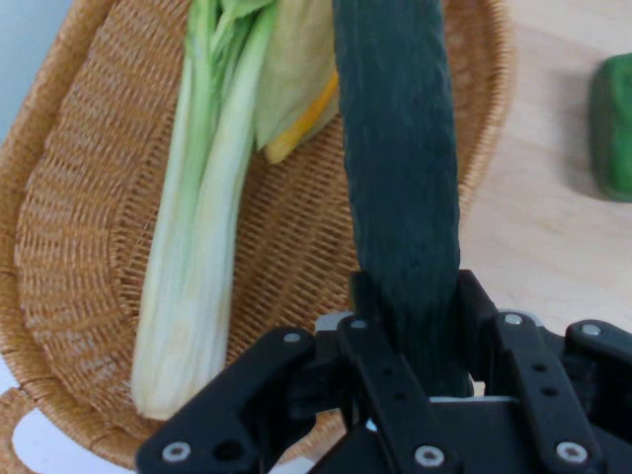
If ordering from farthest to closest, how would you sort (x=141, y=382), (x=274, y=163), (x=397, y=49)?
(x=274, y=163)
(x=141, y=382)
(x=397, y=49)

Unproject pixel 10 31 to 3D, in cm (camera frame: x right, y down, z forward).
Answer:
(-22.4, -15.0, 44.0)

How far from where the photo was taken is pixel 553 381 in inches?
4.49

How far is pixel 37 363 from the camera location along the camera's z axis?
0.363m

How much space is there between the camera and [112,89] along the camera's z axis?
40.3 cm

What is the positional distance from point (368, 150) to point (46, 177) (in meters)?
0.292

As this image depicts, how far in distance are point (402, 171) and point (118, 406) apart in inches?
10.42

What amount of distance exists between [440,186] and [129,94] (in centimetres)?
29.6

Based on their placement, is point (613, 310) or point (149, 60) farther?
point (149, 60)

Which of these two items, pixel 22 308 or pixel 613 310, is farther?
pixel 22 308

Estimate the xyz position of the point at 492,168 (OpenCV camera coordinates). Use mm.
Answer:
(106, -41, 362)

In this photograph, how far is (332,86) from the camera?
1.116ft

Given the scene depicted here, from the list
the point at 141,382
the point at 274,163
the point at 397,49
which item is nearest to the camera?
the point at 397,49

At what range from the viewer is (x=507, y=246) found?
35.2 cm

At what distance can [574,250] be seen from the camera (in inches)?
13.58

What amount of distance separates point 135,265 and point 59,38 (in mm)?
151

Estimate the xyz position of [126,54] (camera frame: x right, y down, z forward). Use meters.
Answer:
(-0.127, -0.122, 0.405)

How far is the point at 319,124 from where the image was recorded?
1.221ft

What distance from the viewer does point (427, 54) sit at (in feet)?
0.554

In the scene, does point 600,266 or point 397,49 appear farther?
point 600,266

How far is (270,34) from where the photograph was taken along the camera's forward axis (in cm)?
34.7

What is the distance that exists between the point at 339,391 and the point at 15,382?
29.5 cm

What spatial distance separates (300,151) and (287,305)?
99 mm
